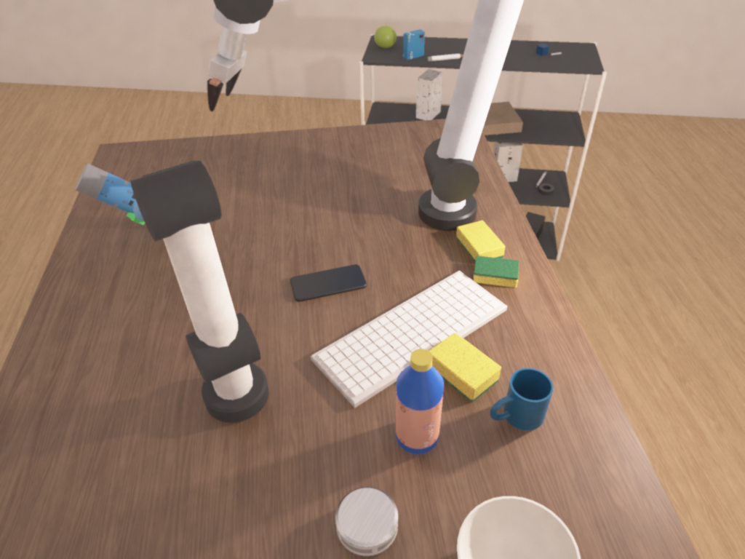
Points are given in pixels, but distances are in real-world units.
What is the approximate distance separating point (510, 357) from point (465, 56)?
0.560 metres

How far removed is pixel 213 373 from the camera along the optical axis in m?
0.878

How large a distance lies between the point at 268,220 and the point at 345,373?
1.624 feet

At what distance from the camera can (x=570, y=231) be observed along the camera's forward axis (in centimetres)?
275.8

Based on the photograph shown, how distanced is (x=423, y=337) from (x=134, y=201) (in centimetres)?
66.8

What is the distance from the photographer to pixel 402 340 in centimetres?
106.4

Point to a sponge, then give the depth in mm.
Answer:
(479, 240), 1244 mm

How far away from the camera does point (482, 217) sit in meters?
1.355

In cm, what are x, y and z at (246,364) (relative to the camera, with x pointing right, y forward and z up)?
(-19.2, 90.8, -12.9)

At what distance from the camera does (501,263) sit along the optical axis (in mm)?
1196

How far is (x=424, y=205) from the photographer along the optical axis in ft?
4.372

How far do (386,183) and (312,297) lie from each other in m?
0.432

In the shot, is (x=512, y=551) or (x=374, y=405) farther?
(x=374, y=405)

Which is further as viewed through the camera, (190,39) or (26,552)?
(190,39)

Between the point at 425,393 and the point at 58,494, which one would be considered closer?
the point at 425,393

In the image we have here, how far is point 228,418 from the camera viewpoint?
950 millimetres

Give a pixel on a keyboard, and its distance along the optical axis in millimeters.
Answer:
[404,332], 1080 millimeters

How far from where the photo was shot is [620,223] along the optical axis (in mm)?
2795

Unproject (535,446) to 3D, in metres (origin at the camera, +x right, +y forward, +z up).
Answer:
(0.251, 0.921, -0.257)
